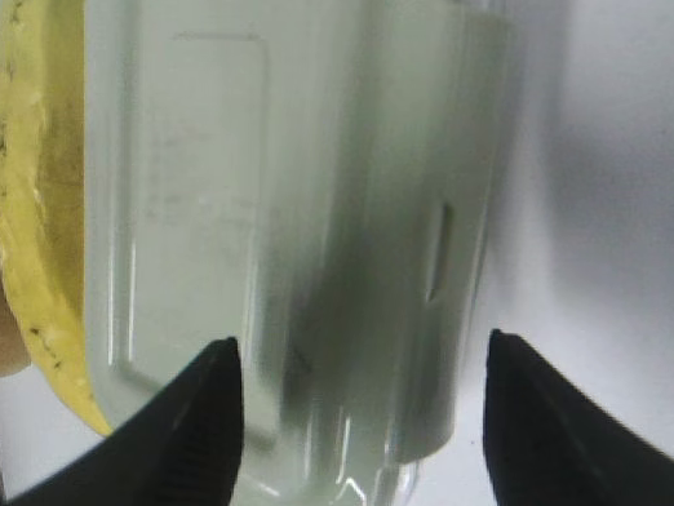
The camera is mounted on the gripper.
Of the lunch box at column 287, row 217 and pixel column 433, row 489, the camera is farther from pixel column 433, row 489.
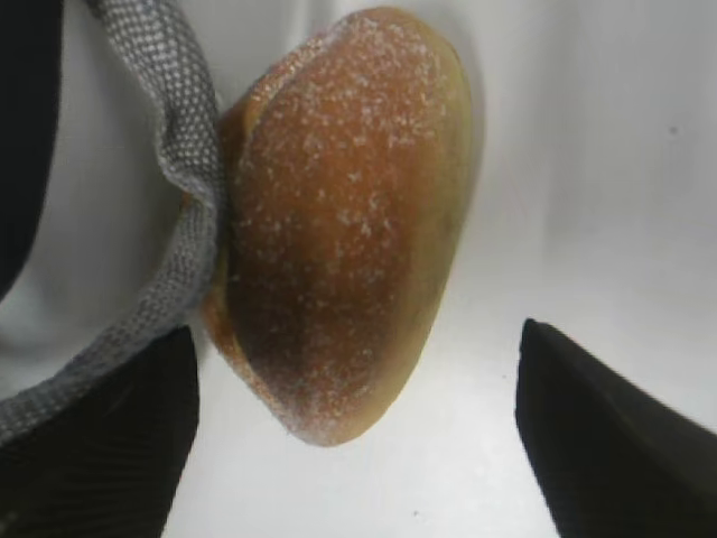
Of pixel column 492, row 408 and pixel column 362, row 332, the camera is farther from pixel column 492, row 408.
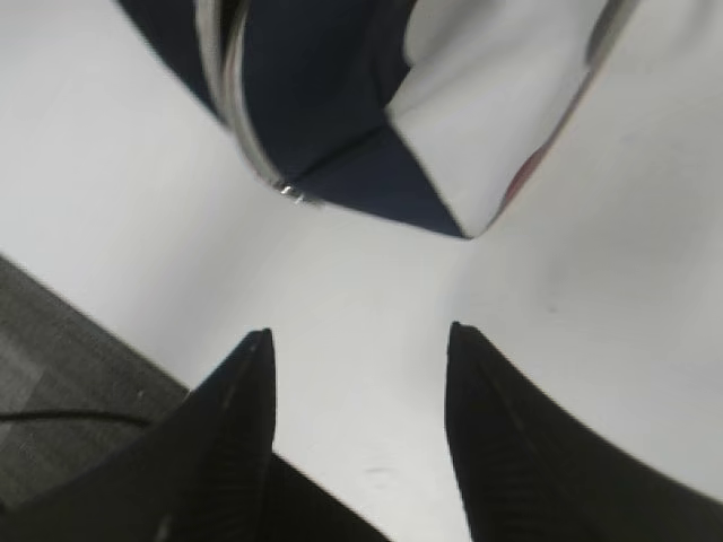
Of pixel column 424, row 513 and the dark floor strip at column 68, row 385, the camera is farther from the dark floor strip at column 68, row 385.
